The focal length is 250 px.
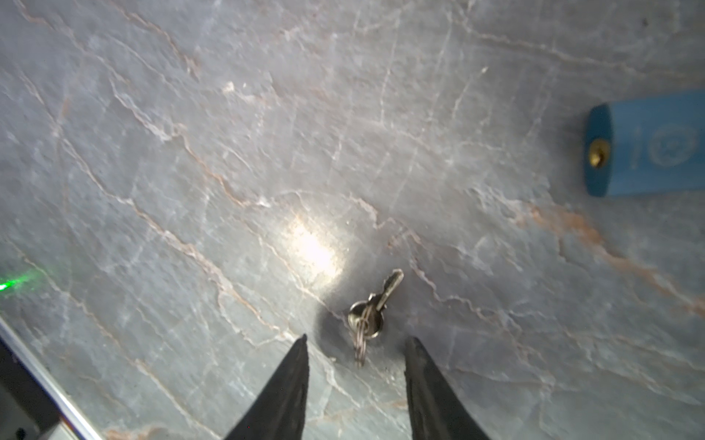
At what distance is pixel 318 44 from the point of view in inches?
3.47

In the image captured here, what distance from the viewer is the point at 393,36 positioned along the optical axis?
8.3 centimetres

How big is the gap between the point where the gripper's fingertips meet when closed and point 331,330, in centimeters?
1.4

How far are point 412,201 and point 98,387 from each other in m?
0.196

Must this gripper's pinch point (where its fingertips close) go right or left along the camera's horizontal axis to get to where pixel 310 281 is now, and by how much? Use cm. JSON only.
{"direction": "left", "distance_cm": 1.8}

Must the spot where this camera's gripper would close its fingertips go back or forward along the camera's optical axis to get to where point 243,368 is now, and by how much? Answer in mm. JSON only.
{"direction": "forward", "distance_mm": 21}

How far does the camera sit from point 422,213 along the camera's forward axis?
89 millimetres

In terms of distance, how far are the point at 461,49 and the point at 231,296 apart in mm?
127

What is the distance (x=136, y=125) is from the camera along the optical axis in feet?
0.357

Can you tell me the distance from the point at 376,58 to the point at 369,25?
0.034 feet

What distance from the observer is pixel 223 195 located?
0.344ft

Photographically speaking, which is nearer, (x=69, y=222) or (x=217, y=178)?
(x=217, y=178)

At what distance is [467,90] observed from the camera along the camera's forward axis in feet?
0.265

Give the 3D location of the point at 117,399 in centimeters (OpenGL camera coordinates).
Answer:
(-13.2, -9.7, -13.7)

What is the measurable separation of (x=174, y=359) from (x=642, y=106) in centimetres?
20.0

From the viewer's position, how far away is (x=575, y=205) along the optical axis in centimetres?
7.9

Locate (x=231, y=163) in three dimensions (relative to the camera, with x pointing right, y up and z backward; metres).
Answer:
(-0.051, 0.019, -0.102)

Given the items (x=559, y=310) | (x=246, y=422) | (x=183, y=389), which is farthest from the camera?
(x=183, y=389)

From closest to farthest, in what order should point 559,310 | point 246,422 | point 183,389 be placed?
1. point 246,422
2. point 559,310
3. point 183,389

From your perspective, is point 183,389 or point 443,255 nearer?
point 443,255

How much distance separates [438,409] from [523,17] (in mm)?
107

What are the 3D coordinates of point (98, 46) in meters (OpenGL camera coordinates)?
(-0.112, 0.067, -0.107)

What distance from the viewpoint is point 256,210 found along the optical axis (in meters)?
0.103

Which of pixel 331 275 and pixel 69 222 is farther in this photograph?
pixel 69 222

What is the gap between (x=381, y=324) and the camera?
0.098 metres

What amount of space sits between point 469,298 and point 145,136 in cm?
14.8

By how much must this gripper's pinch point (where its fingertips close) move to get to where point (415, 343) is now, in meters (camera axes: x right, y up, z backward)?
(0.022, 0.006, 0.006)
